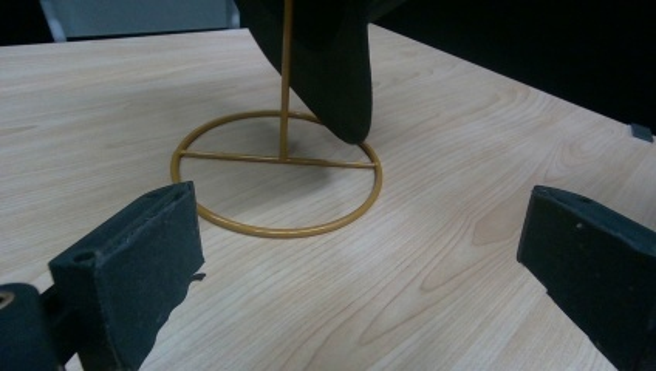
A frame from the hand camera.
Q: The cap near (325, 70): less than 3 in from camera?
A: nope
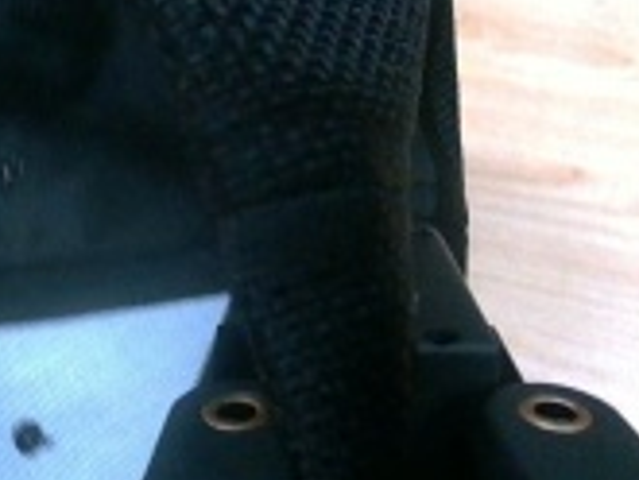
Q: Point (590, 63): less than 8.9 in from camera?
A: nope
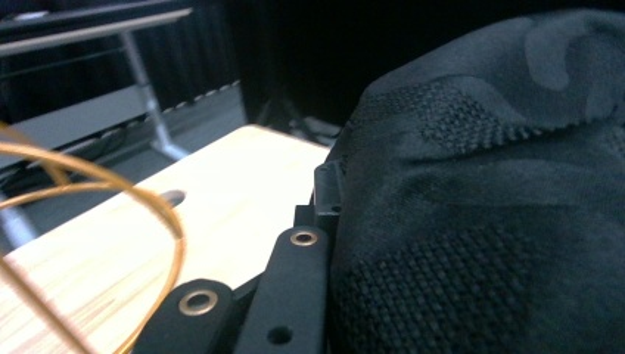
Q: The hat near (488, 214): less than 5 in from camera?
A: yep
